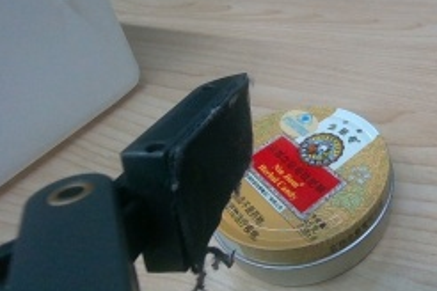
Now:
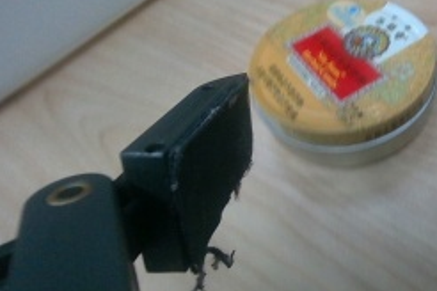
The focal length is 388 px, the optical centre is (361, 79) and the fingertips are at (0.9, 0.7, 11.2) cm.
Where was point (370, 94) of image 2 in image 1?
[330, 202]
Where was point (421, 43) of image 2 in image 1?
[374, 144]
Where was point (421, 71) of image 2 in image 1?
[378, 172]
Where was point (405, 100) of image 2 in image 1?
[366, 204]
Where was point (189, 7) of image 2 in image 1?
[133, 129]
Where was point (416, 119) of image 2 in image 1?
[378, 222]
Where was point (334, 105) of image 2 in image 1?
[295, 219]
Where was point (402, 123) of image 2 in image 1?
[365, 228]
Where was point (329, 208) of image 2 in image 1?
out of view
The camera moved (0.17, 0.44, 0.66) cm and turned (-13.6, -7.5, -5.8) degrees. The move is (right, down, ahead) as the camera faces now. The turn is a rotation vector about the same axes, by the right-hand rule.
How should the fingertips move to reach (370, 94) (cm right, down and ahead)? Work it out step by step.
Same point in image 1: (330, 202)
Lens distortion: small
Corrected for the turn = (330, 202) rotated by (13.6, 7.5, 5.8) degrees = (374, 105)
Parallax in y = 105 − 94 = 11 px
Pixels from centre = 105 − 79 = 26 px
Depth = (focal length × move down − pixels from centre × move ahead) ÷ parallax = (388 × 0.44 − 26 × 0.66) ÷ 11 = (170.72 − 17.16) ÷ 11 = 153.56 ÷ 11 = 14.0 cm
Right of the camera = (x − centre x) × depth ÷ focal length = (370 − 361) × 14.0 ÷ 388 = 0.3 cm
Down from the camera = (y − centre y) × depth ÷ focal length = (94 − 79) × 14.0 ÷ 388 = 0.5 cm
Offset = (right, down, depth) − fingertips = (0.3, 0.5, 14.0) − (0.9, 0.7, 11.2) = (-0.6, -0.2, 2.8) cm
Would the fingertips close on that exact spot? no
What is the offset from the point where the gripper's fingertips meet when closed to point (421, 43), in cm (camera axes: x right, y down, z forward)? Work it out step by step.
Same point in image 1: (374, 144)
Lens distortion: small, but the parallax is too slight for a reliable depth
Depth ≈ 14.4 cm
Right of the camera = (x − centre x) × depth ÷ focal length = (421 − 361) × 14.4 ÷ 388 = 2.2 cm
Down from the camera = (y − centre y) × depth ÷ focal length = (43 − 79) × 14.4 ÷ 388 = -1.3 cm
Offset = (right, down, depth) − fingertips = (2.2, -1.3, 14.4) − (0.9, 0.7, 11.2) = (1.3, -2.0, 3.2) cm
Would the fingertips close on that exact spot? no
